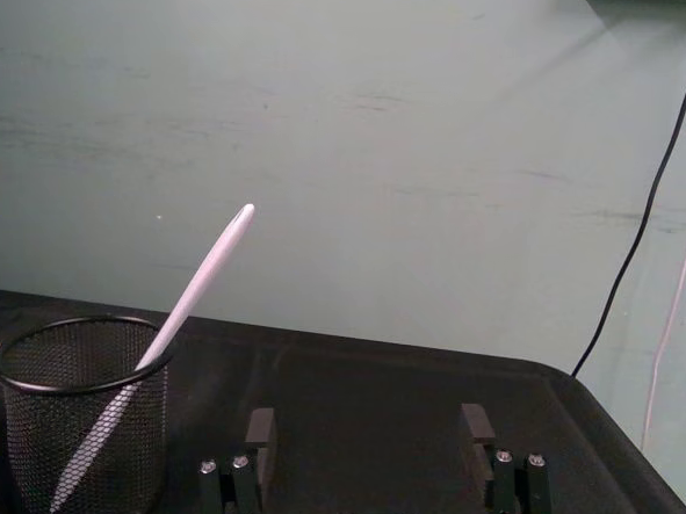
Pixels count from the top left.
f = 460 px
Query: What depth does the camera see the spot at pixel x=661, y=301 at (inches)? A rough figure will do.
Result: It's about 33 in away.
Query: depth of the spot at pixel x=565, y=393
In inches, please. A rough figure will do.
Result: Maybe 18 in.
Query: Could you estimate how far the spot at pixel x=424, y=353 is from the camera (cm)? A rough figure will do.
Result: Its depth is about 51 cm.
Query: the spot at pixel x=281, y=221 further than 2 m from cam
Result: no
